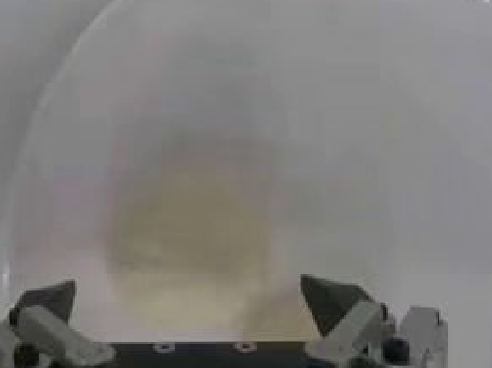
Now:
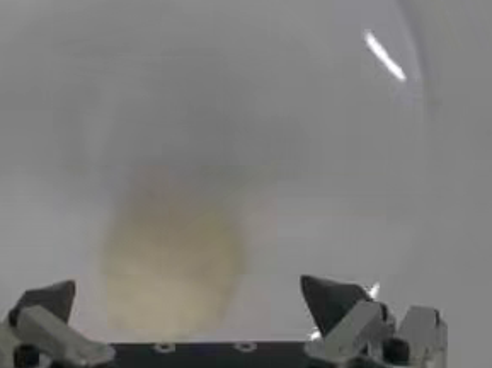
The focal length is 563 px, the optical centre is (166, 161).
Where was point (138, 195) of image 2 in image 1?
[273, 298]
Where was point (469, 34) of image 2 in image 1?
out of view
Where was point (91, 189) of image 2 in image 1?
[223, 293]
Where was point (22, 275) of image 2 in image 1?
out of view
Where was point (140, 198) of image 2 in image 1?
[275, 302]
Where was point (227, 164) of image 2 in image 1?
[368, 264]
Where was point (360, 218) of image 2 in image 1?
out of view
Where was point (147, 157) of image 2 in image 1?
[283, 257]
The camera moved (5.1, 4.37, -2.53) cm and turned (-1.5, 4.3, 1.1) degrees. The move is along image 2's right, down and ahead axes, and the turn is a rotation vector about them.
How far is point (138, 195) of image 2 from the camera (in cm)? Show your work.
In image 1: (273, 298)
Lens distortion: small
Corrected for the turn = (273, 298) rotated by (1.5, -4.3, -1.1) degrees = (232, 279)
Shift in x = 232 − 138 = 94 px
Pixels from centre = 232 − 166 = 66 px
Depth = (focal length × move right − pixels from centre × move ahead) ÷ shift = (563 × 5.1 − 66 × (-2.53)) ÷ 94 = (2871.3 − (-166.98)) ÷ 94 = 3038.28 ÷ 94 = 32.3 cm
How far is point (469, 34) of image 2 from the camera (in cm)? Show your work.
In image 1: out of view, so can't triangulate
Depth ≈ 38.2 cm
